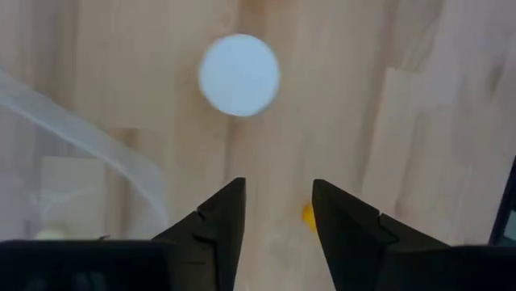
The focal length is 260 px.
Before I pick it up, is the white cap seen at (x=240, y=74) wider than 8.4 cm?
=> no
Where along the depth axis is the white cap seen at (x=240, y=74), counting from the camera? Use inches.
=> 5.9
